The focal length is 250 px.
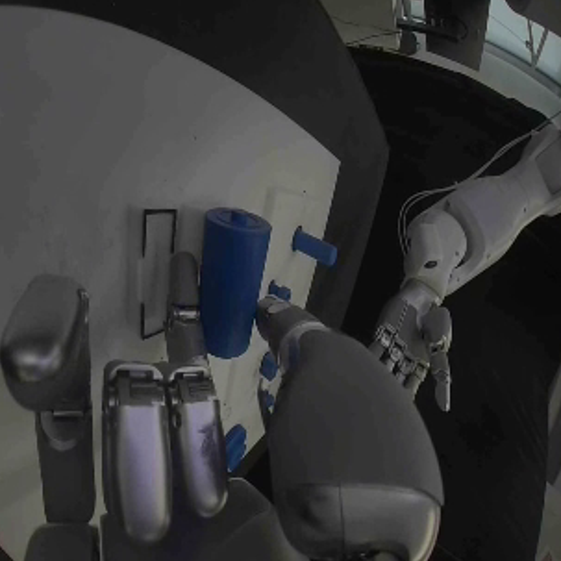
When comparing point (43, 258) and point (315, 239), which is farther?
point (315, 239)

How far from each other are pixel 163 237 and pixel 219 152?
0.058 m

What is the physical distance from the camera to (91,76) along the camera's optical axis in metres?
0.072

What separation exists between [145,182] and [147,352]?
82 millimetres

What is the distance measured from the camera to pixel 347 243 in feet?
1.609

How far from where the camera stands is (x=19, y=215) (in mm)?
59

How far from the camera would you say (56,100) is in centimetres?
6.2

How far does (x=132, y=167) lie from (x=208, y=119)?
0.170 ft

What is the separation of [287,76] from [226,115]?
7.9 centimetres

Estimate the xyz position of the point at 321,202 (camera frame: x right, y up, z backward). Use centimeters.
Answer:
(5.1, 7.6, -30.6)

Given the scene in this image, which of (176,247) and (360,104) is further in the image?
(360,104)

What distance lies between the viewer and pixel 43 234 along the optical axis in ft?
0.229

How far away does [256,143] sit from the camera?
0.172 meters

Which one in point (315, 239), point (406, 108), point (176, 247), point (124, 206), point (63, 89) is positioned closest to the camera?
point (63, 89)

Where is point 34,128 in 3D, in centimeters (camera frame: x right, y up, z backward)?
(-8.5, 5.1, -5.8)

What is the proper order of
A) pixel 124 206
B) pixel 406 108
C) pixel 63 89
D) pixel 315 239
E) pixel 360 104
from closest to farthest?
pixel 63 89 < pixel 124 206 < pixel 315 239 < pixel 360 104 < pixel 406 108

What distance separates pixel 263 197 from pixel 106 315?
136mm

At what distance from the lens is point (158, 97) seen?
101mm

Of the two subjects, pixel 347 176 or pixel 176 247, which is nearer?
pixel 176 247

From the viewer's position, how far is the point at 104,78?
0.077 metres

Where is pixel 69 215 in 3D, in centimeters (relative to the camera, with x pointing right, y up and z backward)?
(-8.5, 2.6, -7.9)

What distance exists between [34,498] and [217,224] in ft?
0.511

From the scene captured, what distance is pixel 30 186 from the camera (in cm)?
6.1
